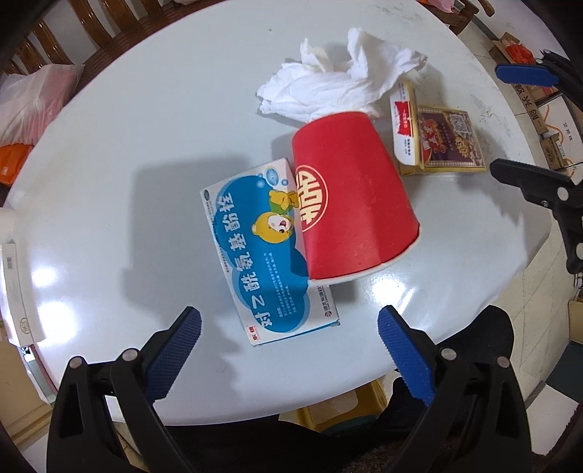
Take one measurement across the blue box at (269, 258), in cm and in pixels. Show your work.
True size ≈ 10.6 cm
Endpoints: (241, 172), (294, 336)
Size in the image = √((294 - 241)² + (336 - 172)²) = 172 px
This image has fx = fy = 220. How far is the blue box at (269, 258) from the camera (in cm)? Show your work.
Depth = focal length × true size / size in the image = 220 × 10.6 / 172 = 13.6 cm
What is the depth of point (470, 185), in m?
0.146
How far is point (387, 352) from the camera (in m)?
0.151
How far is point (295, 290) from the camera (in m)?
0.129
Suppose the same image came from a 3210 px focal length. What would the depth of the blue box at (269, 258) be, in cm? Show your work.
Depth = focal length × true size / size in the image = 3210 × 10.6 / 172 = 197.8 cm
